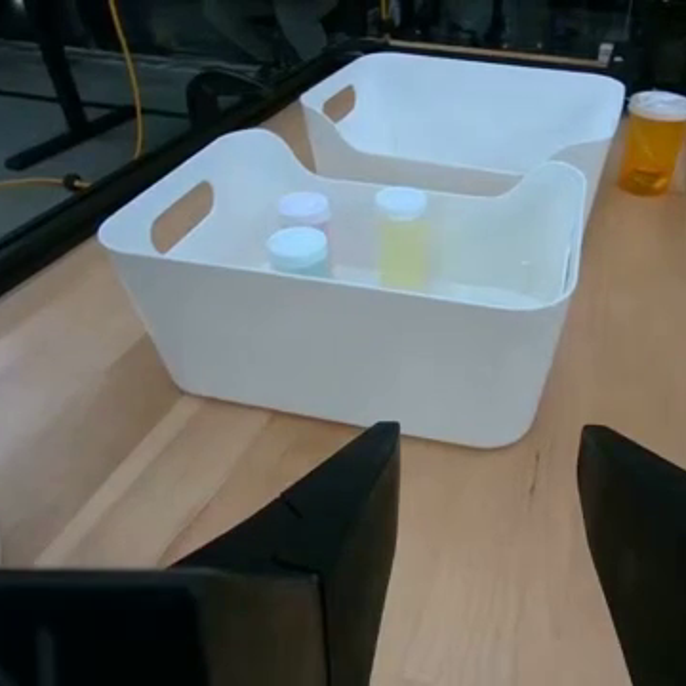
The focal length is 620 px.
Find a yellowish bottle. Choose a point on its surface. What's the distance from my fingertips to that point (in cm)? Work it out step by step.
Where the fingertips would meet: at (493, 456), depth ≈ 11.0 cm
Yellowish bottle: at (403, 225), depth ≈ 31.3 cm
Ahead = object depth − fingertip depth = 31.3 − 11.0 = 20.3 cm
Right of the fingertips ≈ -2.7 cm
Down from the fingertips ≈ -8.1 cm
Distance = √(ahead² + right² + down²) = √(20.3² + (-2.7)² + (-8.1)²) = 22.0 cm
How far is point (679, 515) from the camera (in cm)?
7.1
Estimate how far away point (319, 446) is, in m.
0.267
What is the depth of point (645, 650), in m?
0.079
